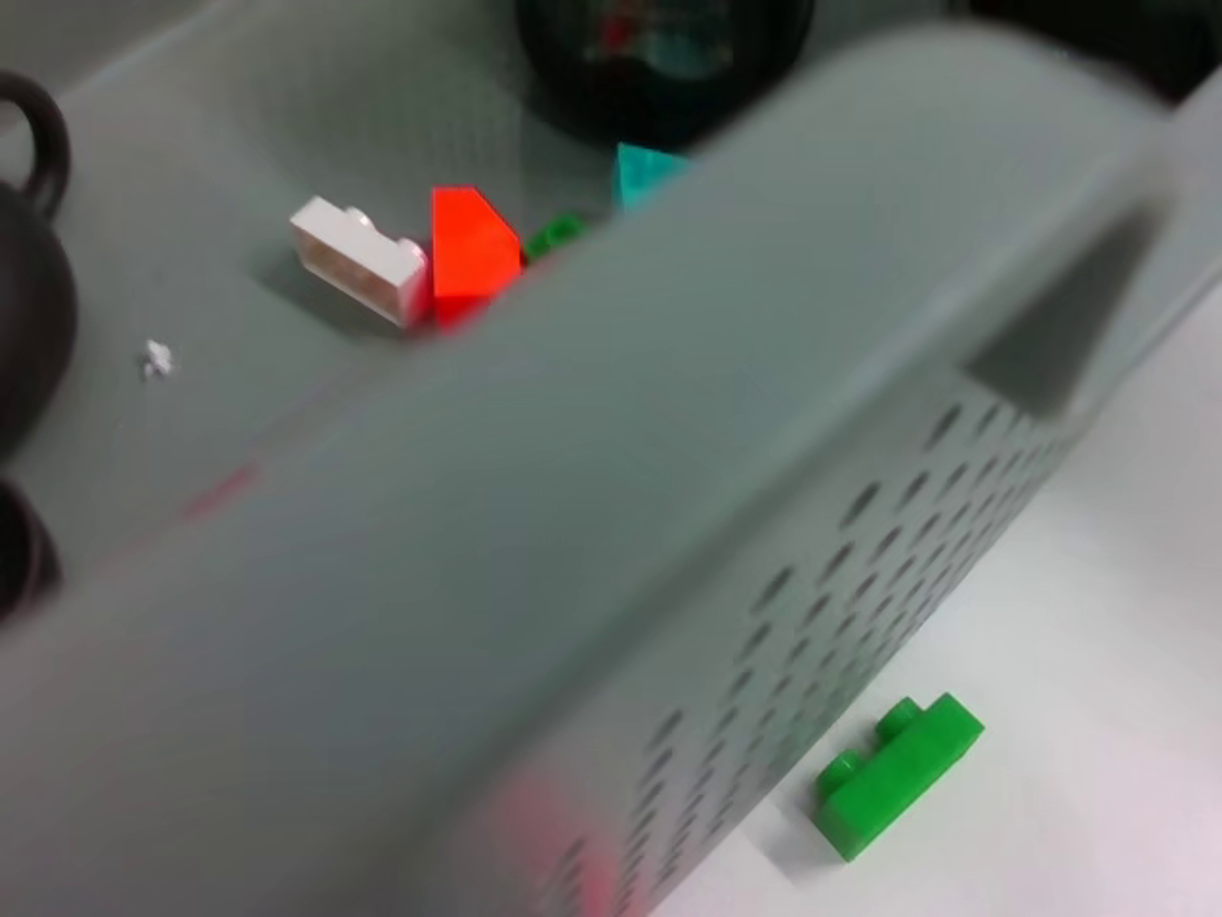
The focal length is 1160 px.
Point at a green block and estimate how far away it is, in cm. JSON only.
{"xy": [900, 765], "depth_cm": 20.8}
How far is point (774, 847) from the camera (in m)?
0.213
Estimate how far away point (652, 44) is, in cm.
26.6
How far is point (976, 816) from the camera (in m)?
0.216
